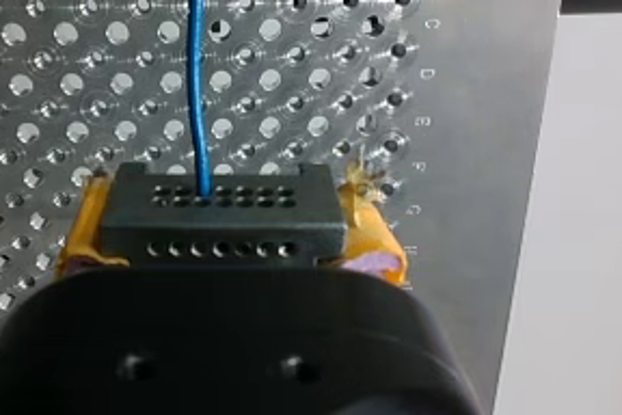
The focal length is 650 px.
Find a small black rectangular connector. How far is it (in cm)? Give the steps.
Position in the image: (268, 219)
Opposite edges: (104, 213), (340, 213)
Span in pixels = 340 - 104 = 236 px
True span: about 4.1 cm
Distance = focal length * true span / span in pixels = 650 * 4.1 / 236 = 11.3 cm
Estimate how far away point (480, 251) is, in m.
0.317
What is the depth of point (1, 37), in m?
0.255
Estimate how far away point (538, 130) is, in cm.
29.3
